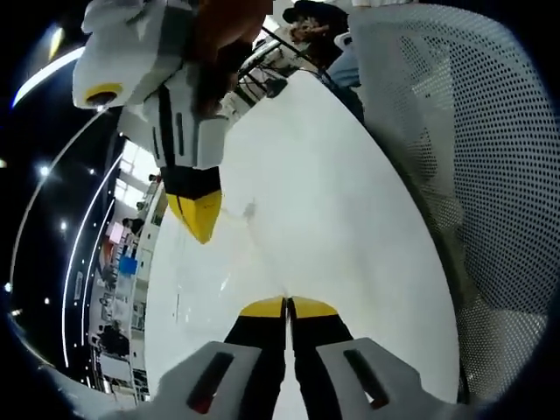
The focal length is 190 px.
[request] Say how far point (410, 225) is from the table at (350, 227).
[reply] About 0.07 m, straight-line.
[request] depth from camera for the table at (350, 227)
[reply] The table at (350, 227) sits about 0.20 m away.
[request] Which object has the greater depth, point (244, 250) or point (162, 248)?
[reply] It's point (162, 248).
